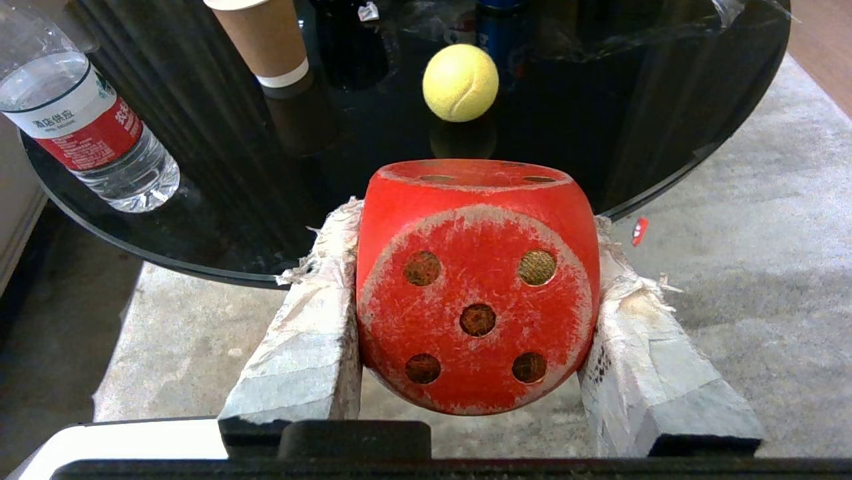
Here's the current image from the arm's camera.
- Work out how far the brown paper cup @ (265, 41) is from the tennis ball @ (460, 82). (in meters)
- 0.204 meters
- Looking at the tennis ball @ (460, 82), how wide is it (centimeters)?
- 6.4 centimeters
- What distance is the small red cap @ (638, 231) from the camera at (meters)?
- 0.791 meters
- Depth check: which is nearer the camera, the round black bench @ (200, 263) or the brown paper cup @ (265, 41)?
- the round black bench
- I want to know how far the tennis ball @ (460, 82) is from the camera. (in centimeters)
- 34.6 centimeters
